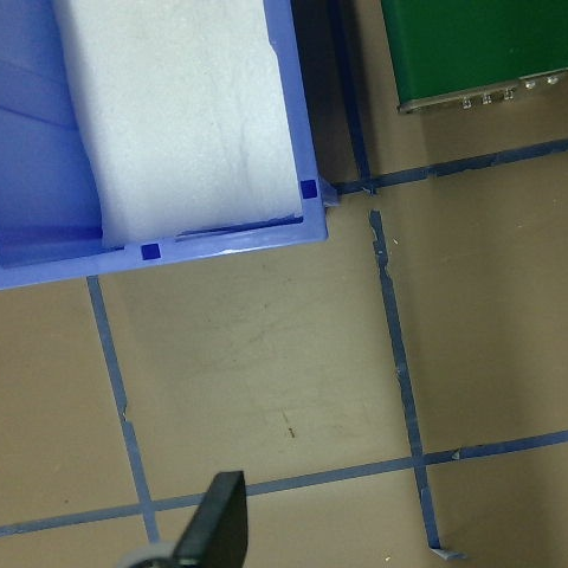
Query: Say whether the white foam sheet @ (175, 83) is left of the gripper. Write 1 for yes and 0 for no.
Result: 1
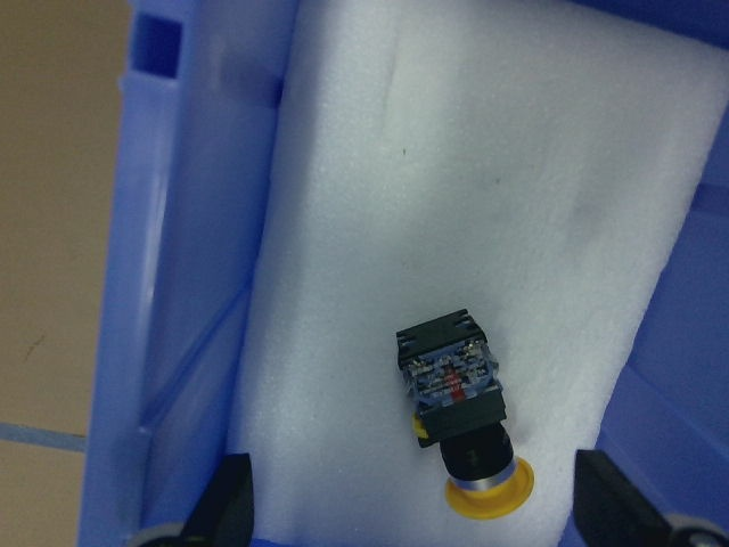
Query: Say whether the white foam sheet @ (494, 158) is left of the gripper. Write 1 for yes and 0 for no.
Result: 0
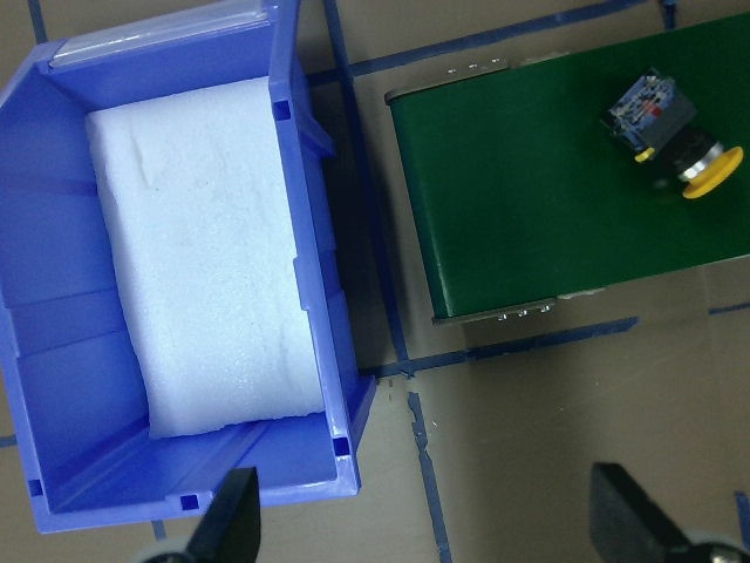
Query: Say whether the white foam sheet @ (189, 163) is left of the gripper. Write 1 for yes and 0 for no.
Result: 1
